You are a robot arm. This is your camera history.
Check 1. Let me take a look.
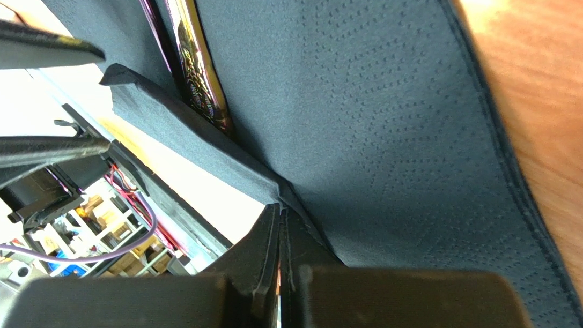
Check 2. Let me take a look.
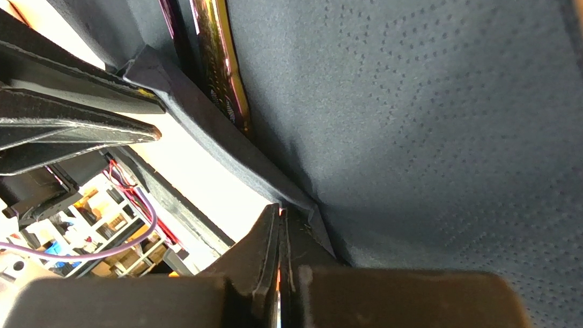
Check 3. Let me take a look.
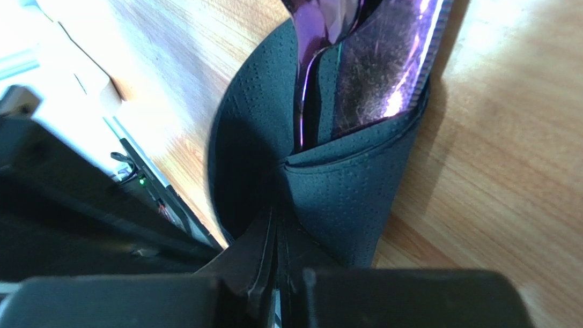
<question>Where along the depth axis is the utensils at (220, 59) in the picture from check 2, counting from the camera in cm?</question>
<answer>9.9 centimetres</answer>
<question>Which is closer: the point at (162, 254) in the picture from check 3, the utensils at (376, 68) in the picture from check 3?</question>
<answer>The utensils at (376, 68) in the picture from check 3</answer>
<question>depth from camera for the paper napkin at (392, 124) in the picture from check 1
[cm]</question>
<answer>7.2 centimetres</answer>
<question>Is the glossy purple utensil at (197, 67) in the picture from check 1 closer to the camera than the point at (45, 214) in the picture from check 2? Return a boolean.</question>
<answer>True</answer>
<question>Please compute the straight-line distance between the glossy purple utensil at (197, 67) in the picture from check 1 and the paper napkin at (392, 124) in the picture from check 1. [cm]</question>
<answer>7.0 centimetres</answer>
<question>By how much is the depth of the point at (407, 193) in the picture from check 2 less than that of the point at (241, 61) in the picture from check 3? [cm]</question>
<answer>2.7 centimetres</answer>
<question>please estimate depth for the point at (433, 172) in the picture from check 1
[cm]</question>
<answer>7.3 centimetres</answer>
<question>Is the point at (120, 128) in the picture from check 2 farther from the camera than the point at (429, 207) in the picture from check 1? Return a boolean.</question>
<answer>True</answer>
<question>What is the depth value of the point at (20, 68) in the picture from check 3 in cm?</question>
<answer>41.9 centimetres</answer>
